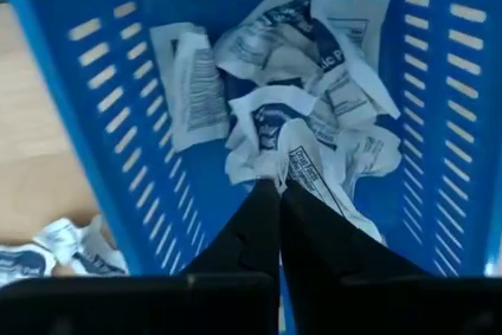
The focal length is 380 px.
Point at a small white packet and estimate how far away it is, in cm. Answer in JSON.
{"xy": [198, 102], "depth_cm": 14.0}
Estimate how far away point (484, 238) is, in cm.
11.4
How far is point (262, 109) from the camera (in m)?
0.139
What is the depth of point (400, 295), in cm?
3.9
